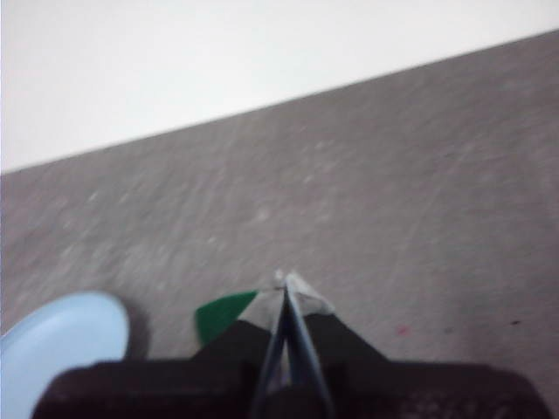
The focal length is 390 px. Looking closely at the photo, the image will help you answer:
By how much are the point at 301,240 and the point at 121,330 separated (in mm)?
217

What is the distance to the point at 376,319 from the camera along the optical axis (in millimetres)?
360

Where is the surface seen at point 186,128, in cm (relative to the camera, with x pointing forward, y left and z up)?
(81.8, 20.7, 16.5)

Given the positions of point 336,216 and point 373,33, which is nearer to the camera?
point 336,216

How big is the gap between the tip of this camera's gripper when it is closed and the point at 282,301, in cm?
2.5

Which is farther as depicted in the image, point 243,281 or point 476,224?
point 243,281

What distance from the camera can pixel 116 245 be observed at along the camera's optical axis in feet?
1.88

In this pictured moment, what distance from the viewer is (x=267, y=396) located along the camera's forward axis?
8.0 centimetres

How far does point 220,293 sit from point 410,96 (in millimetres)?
433

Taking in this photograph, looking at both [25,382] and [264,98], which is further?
[264,98]

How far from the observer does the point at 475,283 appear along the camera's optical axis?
1.167ft

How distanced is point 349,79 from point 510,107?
29.3 centimetres

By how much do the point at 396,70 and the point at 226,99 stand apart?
32.6cm

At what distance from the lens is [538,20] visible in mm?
644

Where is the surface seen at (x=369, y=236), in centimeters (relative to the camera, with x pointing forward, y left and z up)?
(43.6, -9.2, -3.2)

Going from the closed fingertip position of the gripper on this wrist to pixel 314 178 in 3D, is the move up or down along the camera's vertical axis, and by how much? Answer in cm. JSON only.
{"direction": "up", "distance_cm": 6.8}

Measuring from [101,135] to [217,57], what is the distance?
32.4 centimetres

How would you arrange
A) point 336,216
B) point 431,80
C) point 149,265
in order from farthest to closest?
point 431,80 > point 149,265 > point 336,216

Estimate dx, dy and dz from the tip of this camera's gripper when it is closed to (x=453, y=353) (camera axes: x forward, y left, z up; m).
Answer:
(0.183, -0.134, -0.090)

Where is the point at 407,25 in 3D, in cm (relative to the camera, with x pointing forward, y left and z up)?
(66.8, -20.4, 30.9)

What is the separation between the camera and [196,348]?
0.40m

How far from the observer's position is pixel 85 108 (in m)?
0.81

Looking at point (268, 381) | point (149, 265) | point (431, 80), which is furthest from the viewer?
point (431, 80)

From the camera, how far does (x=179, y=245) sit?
1.735 ft

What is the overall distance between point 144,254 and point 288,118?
0.34 metres

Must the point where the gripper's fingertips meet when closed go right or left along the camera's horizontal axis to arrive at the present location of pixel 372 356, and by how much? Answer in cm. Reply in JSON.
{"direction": "right", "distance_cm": 1.8}

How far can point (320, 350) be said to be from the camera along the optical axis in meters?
0.08
